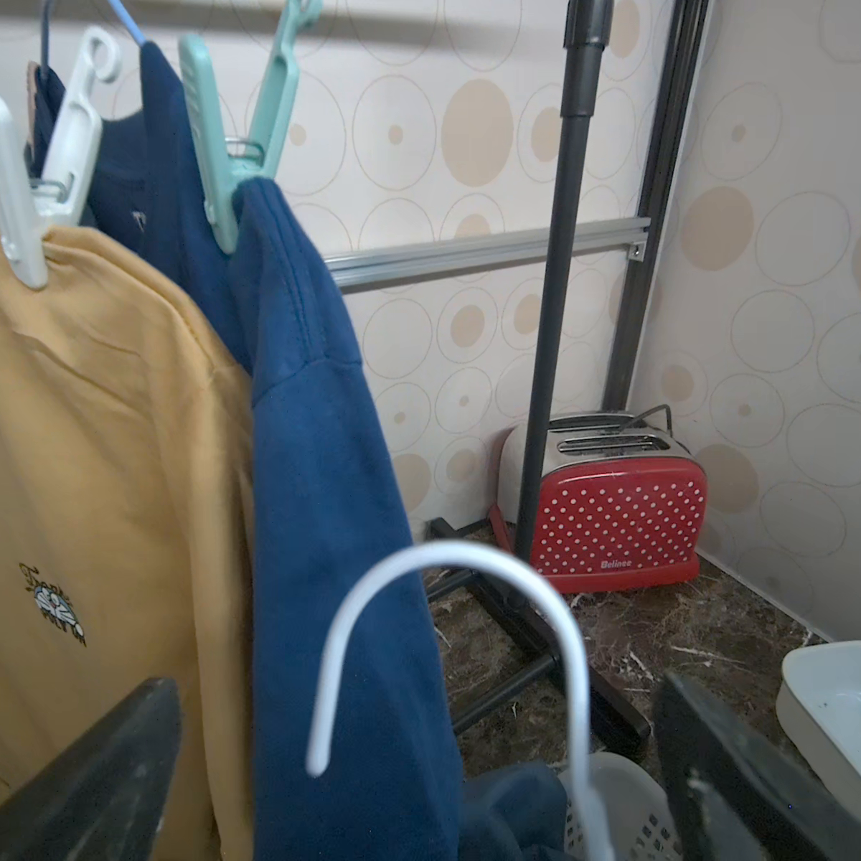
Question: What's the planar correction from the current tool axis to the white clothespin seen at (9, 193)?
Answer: left by 12.6 centimetres; up by 8.2 centimetres

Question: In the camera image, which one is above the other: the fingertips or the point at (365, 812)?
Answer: the fingertips

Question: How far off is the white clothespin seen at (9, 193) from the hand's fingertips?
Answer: approx. 18.1 centimetres

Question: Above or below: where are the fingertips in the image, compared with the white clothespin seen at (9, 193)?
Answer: below

